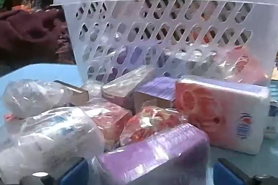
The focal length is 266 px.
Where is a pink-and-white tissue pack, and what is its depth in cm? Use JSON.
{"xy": [222, 111], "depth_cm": 19.7}
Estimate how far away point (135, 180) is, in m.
0.112
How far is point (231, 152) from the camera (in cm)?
20.6
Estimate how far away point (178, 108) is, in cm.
21.5
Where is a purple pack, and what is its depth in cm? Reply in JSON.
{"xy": [155, 168], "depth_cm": 11.7}
